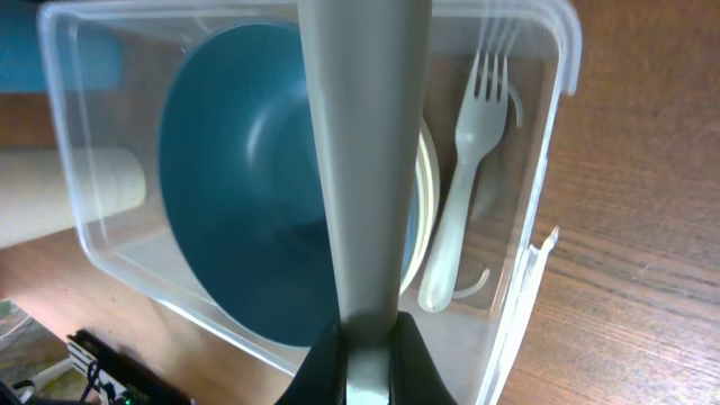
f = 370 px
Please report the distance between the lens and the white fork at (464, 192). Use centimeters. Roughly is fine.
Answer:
About 23 cm from the camera.
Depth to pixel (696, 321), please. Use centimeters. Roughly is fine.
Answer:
18 cm or so.
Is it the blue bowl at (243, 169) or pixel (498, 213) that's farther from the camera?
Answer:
The blue bowl at (243, 169) sits farther back.
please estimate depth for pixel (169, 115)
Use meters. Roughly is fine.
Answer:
Depth: 0.22 m.
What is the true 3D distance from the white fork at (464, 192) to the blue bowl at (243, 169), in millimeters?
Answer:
The distance is about 152 mm.
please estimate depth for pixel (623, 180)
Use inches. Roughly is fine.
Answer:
Looks like 7 in.
